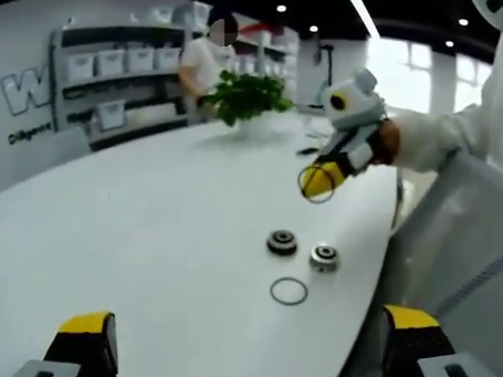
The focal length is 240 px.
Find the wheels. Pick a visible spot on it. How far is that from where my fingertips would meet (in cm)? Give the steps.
Where the fingertips would meet: at (252, 315), depth ≈ 11.6 cm
Wheels: at (283, 242), depth ≈ 32.2 cm
Forward = object depth − fingertip depth = 32.2 − 11.6 = 20.6 cm
Right of the fingertips ≈ 5.0 cm
Down from the fingertips ≈ -0.6 cm
Total distance = √(forward² + right² + down²) = √(20.6² + 5.0² + (-0.6)²) = 21.2 cm
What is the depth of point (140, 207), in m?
0.453
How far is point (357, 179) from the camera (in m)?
0.574
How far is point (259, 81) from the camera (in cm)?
84.8
